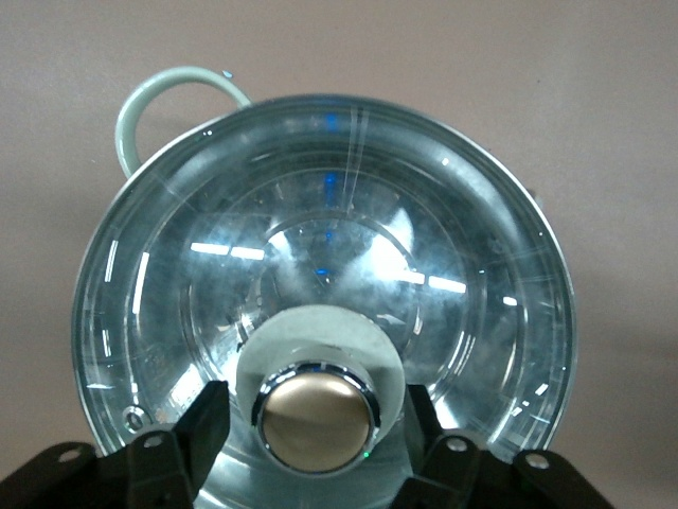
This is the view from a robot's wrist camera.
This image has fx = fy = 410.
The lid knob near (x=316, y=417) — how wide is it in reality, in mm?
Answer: 38 millimetres
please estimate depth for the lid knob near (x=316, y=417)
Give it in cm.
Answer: 14.0 centimetres
